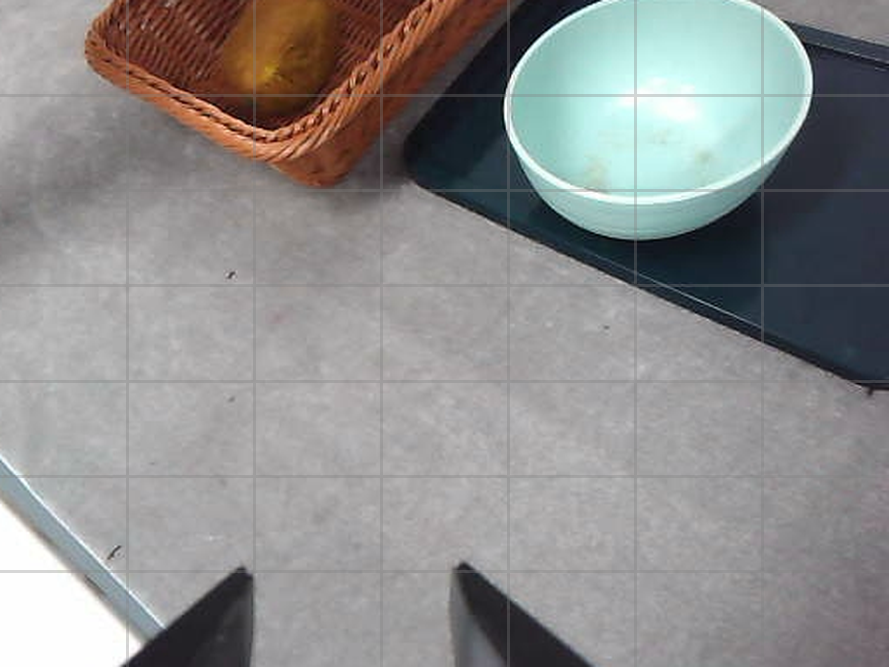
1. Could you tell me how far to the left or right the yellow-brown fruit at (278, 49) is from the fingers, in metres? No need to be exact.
left: 0.04 m
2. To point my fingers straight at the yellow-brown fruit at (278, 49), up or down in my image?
up
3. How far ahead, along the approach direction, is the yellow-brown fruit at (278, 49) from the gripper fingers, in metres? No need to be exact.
around 0.36 m
